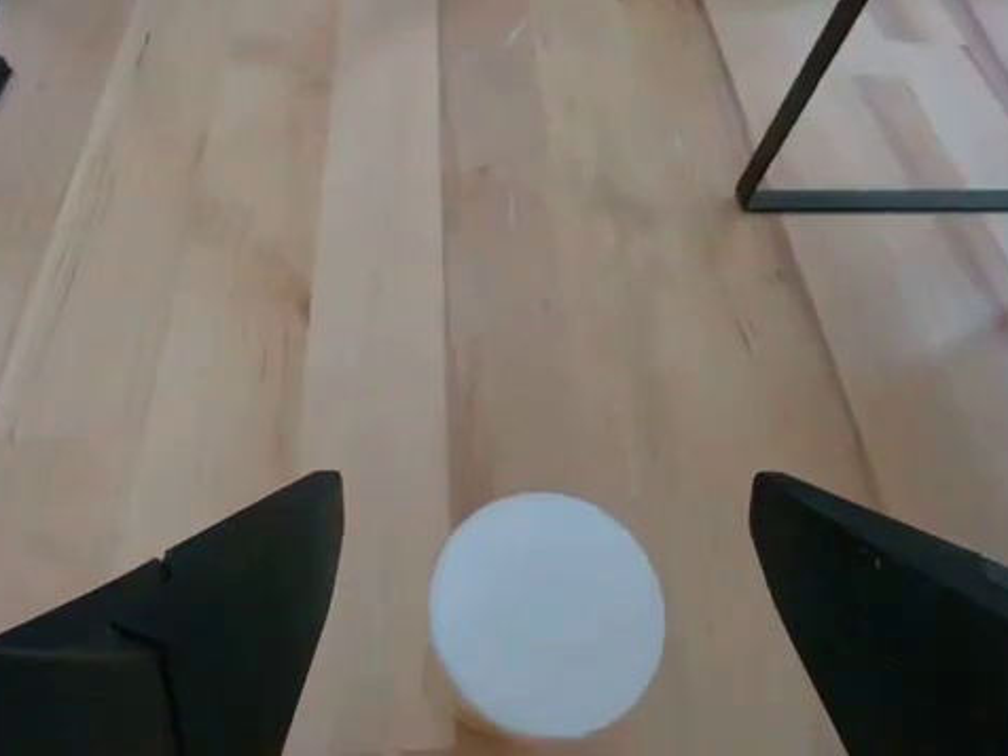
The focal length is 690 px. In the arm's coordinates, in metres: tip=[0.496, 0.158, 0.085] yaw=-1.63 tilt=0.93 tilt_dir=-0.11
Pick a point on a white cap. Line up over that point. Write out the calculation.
White cap: pixel (547, 615)
Going straight down, the gripper lands at: (535, 548)
Offset right in the image ~ 0.002 m
Offset up in the image ~ -0.012 m
Image right, in the arm's axes = (cos(yaw), sin(yaw)) = (cos(-1.63), sin(-1.63)) = (-0.059, -0.998)
Image up, in the arm's axes = (-sin(yaw), cos(yaw)) = (0.998, -0.059)
Move = offset right * image right + offset up * image up = 0.002 * (-0.059, -0.998) + (-0.012) * (0.998, -0.059) = (-0.012, -0.001) m
Goal = tip + move = (0.496, 0.158) + (-0.012, -0.001) = (0.484, 0.157) m
Distance to move = sqrt((-0.012)**2 + (-0.001)**2) = 0.012 m
Lined up to begin with (within 0.02 m)? 0.012 < 0.02, so yes
